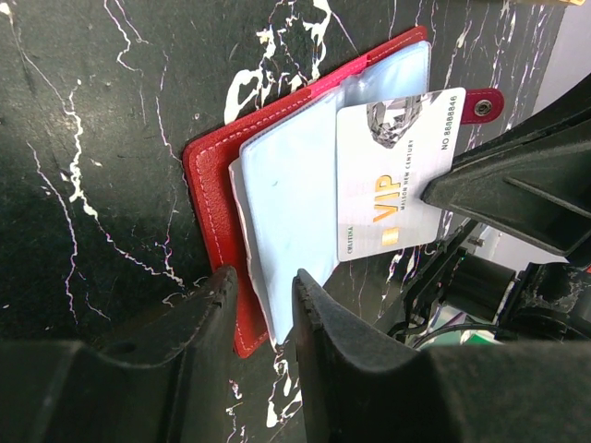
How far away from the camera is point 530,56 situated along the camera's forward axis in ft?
1.42

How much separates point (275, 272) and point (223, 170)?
0.172ft

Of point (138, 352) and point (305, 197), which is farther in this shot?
point (305, 197)

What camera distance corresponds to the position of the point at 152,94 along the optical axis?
0.10 meters

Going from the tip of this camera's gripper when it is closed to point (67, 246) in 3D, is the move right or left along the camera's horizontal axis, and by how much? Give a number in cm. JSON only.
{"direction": "left", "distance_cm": 4.5}

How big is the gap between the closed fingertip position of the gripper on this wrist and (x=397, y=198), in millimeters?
81

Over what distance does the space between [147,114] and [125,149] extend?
0.01 m

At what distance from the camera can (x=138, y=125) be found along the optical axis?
0.336 ft

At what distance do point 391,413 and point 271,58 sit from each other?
119 millimetres

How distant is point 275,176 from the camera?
0.467 ft

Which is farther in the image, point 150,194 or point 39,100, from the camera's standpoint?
point 150,194

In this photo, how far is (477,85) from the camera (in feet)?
1.05

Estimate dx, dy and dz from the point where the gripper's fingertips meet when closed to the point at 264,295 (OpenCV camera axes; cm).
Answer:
(0.0, 1.1, 1.4)

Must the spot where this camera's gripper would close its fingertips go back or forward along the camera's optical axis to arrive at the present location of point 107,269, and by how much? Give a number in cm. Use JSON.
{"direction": "back", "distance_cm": 3.9}

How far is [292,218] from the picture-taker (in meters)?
0.16

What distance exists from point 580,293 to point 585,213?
21.8cm

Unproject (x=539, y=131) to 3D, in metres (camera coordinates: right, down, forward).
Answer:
(0.111, -0.041, 0.188)

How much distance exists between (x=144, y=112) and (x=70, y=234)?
0.121 ft

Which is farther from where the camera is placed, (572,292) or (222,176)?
(572,292)

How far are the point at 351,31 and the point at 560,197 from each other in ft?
0.41

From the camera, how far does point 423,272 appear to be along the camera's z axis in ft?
1.29

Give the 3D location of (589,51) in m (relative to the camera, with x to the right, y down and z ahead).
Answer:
(0.360, -0.209, 0.512)

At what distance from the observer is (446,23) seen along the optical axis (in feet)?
0.78

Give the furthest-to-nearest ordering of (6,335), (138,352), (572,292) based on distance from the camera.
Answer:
(572,292)
(6,335)
(138,352)

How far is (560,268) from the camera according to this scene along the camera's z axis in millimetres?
388

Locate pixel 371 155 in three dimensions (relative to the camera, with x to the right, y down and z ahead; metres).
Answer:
(0.033, -0.029, 0.176)

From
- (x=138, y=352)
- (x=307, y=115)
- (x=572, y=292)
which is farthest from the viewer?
(x=572, y=292)
